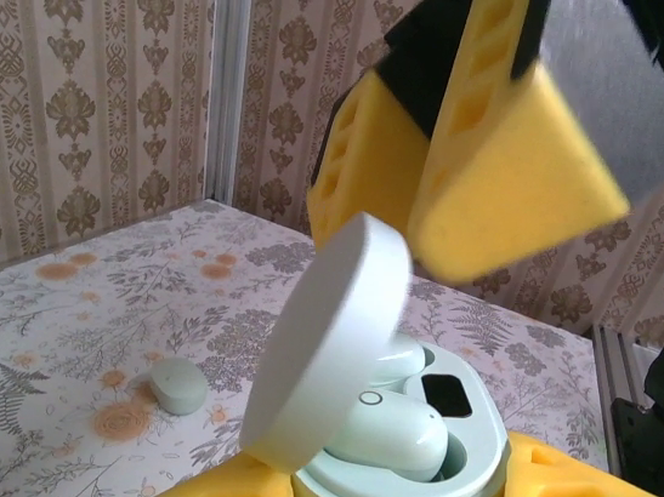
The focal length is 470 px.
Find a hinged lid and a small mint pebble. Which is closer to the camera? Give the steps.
Hinged lid: at (329, 352), depth ≈ 5.9 cm
Small mint pebble: at (177, 386), depth ≈ 41.5 cm
Comparison: 5.9 < 41.5
Closer to the camera: hinged lid
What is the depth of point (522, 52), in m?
0.082
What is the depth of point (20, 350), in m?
0.438
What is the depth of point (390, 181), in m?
0.136
